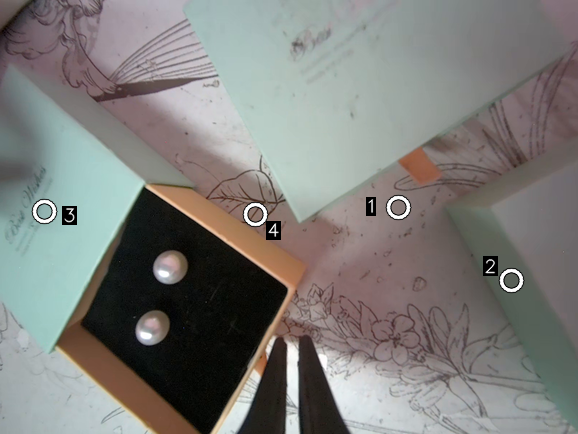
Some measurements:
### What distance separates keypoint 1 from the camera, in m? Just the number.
0.11

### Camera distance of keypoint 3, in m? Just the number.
0.11

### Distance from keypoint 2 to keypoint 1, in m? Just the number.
0.05

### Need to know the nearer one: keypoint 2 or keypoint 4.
keypoint 2

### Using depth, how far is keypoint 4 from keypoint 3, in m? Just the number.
0.10

